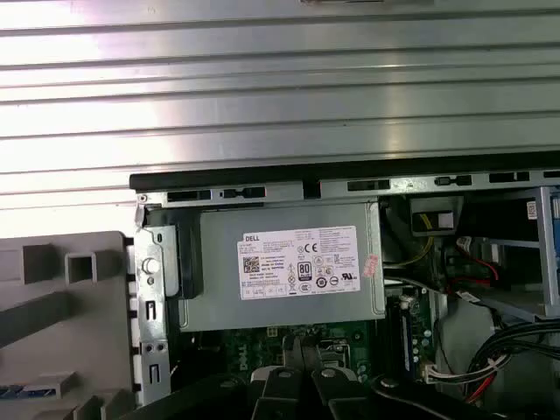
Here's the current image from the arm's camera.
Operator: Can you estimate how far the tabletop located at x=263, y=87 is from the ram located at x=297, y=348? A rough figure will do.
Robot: About 12 in
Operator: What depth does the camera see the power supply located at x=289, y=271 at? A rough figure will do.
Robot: About 9 in
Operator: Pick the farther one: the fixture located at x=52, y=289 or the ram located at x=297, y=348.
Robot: The fixture
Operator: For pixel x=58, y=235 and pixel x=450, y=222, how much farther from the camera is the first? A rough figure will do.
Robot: About 6 in
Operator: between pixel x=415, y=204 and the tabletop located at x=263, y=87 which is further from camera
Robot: The tabletop located at x=263, y=87
